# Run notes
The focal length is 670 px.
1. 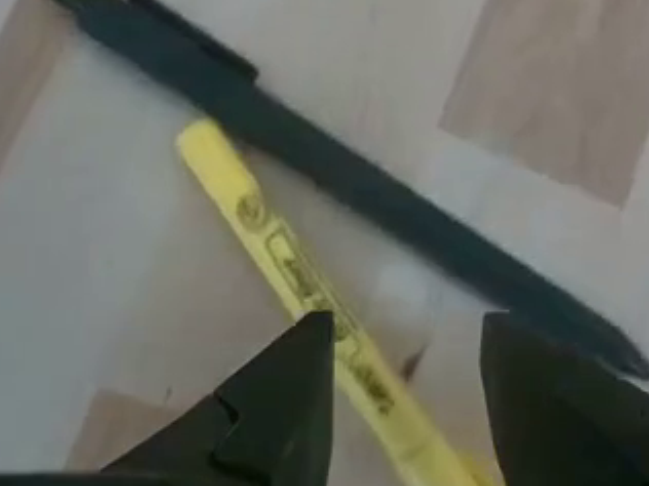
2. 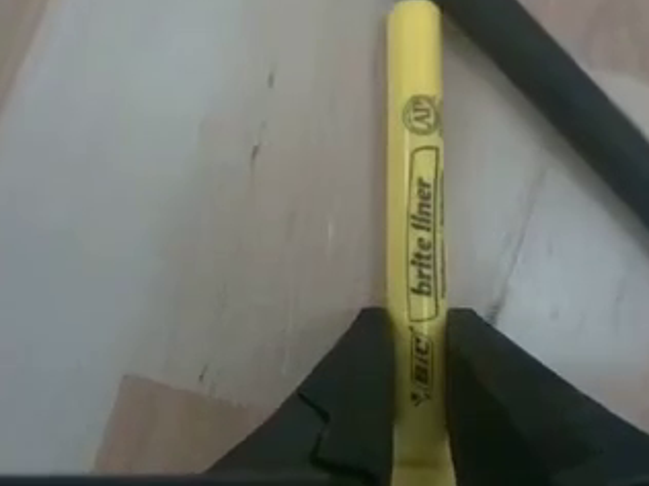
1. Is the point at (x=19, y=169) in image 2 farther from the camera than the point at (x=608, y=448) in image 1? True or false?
True.
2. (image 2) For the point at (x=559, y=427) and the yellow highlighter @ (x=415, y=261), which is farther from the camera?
The yellow highlighter @ (x=415, y=261).
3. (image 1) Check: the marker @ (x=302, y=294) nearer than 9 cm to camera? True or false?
False.
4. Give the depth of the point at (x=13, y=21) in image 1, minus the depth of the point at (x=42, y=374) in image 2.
2.9 cm.
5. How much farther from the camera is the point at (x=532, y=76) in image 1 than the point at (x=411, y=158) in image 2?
4.5 cm.
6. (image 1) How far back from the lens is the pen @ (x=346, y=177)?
13.3 cm.
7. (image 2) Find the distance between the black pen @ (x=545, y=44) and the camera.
10.3 cm.
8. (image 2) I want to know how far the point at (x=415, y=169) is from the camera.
10.0 cm.
